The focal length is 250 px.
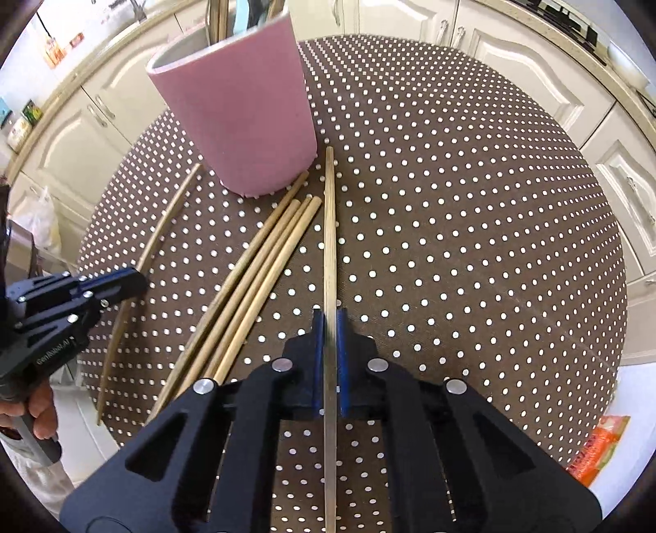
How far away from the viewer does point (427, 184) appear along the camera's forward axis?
16.0 centimetres

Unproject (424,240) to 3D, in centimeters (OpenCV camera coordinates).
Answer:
(5.8, -1.0, 14.8)

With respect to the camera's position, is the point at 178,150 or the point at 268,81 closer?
the point at 268,81

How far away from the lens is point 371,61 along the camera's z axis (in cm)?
21.9

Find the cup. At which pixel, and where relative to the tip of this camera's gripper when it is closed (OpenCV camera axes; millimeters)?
[238,115], offset (-46, -106, -24)

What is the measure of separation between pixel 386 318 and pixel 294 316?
51 millimetres

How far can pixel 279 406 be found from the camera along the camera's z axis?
6.5 centimetres

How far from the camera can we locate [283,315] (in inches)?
5.60

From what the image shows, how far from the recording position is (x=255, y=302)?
0.14 meters

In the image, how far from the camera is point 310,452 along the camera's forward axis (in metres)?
0.11

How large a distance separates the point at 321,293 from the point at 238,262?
0.181 ft

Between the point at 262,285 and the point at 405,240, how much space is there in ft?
0.29

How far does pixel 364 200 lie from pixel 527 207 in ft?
0.42

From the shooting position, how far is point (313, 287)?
147 mm

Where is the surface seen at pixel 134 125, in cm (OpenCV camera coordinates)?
(-78.5, -52.4, 68.8)

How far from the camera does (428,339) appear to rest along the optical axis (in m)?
0.13

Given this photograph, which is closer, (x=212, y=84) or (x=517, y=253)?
(x=212, y=84)

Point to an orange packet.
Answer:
[598, 447]
